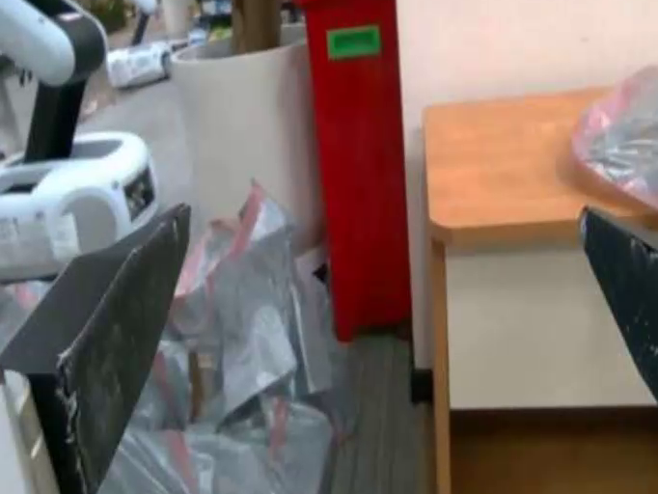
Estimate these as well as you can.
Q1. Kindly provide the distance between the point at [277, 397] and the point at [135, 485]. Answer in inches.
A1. 11.3 in or so.

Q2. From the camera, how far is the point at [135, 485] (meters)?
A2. 0.536 m or so.

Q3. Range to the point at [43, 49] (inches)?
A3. The camera is 54.9 in from the point at [43, 49].

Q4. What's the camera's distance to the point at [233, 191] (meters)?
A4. Close to 1.059 m.

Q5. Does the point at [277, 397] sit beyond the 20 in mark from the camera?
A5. Yes.

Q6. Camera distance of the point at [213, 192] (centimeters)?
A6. It's roughly 108.5 cm from the lens.

